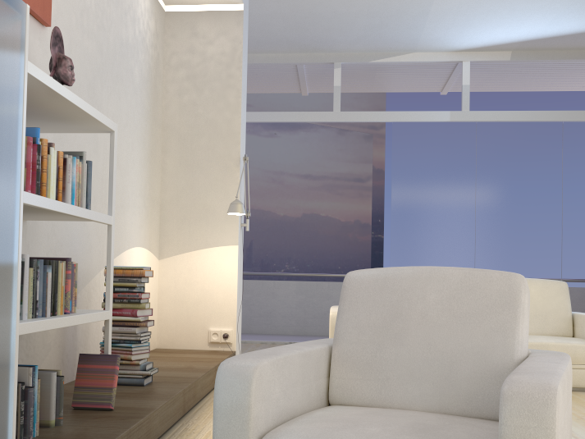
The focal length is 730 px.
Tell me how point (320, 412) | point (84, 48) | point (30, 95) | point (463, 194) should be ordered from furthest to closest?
point (463, 194)
point (84, 48)
point (30, 95)
point (320, 412)

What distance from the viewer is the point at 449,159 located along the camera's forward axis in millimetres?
8932

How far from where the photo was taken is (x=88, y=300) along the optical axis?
454 centimetres

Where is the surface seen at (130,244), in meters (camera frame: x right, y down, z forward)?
(-1.24, 0.19, 5.50)

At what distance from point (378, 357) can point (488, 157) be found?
22.6 feet

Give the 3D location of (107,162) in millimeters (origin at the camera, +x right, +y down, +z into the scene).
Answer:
(-1262, -393, 4931)

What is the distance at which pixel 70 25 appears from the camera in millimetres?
4227

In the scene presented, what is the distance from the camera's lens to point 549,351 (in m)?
2.49

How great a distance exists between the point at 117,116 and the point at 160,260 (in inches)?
65.5

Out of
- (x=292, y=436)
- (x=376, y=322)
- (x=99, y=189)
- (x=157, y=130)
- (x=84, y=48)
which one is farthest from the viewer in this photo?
(x=157, y=130)

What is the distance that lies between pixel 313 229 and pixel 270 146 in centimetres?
193

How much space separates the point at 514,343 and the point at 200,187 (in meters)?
4.44

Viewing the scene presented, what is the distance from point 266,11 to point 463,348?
5.99 m

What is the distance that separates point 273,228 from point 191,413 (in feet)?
33.6

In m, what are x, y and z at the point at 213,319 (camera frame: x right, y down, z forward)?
(-0.69, 0.88, 6.33)

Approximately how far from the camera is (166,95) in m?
6.52

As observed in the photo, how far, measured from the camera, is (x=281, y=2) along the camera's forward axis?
24.4 feet

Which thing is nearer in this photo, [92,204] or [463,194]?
[92,204]

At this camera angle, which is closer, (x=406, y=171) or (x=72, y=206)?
(x=72, y=206)

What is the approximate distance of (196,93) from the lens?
21.3 feet

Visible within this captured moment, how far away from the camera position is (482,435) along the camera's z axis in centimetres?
201

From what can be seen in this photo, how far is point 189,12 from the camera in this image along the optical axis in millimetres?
6568
